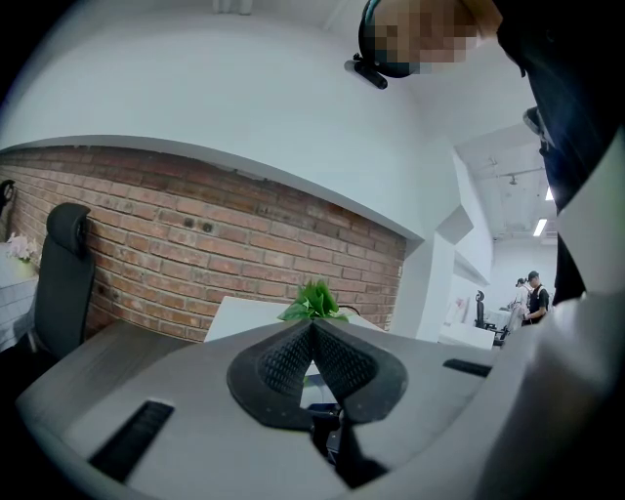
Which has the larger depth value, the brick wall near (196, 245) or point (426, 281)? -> Point (426, 281).
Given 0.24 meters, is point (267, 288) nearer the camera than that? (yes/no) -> No.
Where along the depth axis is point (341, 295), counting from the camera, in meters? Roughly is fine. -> 0.66 meters.
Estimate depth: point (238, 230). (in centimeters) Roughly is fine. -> 49 centimeters.
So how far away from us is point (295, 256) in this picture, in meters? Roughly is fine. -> 0.58 meters.
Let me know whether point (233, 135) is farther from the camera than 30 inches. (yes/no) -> No.
